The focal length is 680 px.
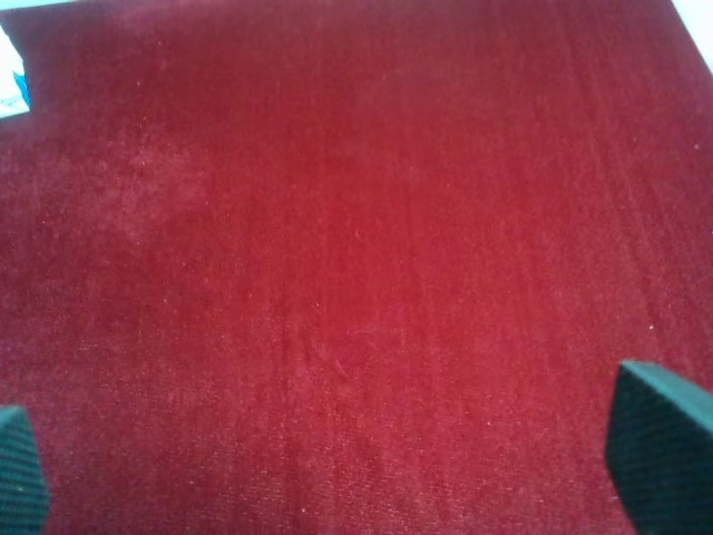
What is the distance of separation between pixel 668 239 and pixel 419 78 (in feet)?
0.710

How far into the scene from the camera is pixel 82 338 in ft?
1.358

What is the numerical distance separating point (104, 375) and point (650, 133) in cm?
39.3

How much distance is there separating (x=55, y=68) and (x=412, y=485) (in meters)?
0.431

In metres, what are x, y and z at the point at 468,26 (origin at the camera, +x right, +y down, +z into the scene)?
(0.085, -0.205, 0.554)

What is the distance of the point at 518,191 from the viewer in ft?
1.508

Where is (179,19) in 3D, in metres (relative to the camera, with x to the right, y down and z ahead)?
(-0.153, -0.219, 0.575)

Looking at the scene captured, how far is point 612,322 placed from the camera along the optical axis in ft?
1.321

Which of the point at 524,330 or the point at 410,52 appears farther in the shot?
the point at 410,52

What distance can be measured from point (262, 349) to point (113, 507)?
11.4 cm

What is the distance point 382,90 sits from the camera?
51.8cm

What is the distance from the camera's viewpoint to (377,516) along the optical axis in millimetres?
349

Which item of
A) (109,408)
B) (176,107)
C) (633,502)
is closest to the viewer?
(633,502)

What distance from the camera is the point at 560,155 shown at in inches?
18.68

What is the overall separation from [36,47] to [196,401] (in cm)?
35.9

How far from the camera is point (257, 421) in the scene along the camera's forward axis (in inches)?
14.96

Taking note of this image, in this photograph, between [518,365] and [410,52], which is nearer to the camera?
[518,365]

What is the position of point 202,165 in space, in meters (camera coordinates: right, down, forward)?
(-0.114, -0.082, 0.485)

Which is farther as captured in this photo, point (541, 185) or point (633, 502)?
point (541, 185)

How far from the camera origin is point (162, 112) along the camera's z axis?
516 mm

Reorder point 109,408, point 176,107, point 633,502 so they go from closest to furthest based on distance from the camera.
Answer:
point 633,502, point 109,408, point 176,107

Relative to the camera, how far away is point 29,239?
1.497 feet

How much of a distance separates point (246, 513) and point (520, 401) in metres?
0.158
